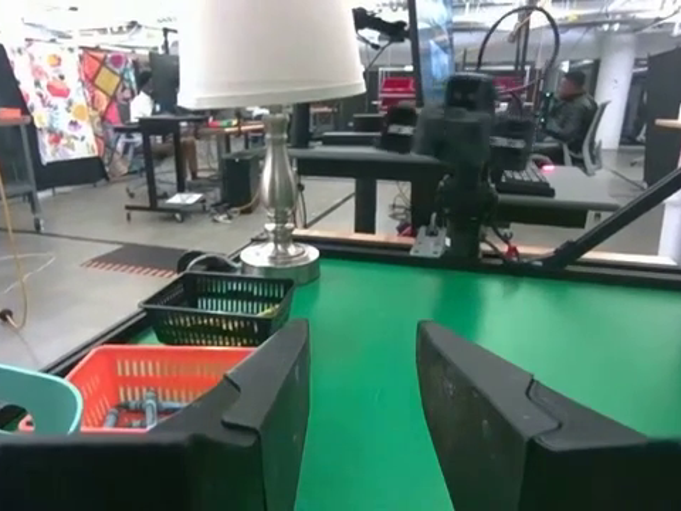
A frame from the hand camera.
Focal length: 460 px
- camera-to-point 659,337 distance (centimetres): 54.2
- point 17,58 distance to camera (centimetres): 462.8
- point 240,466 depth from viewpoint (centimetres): 4.7
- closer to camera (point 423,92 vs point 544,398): point 544,398
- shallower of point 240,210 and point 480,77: point 480,77
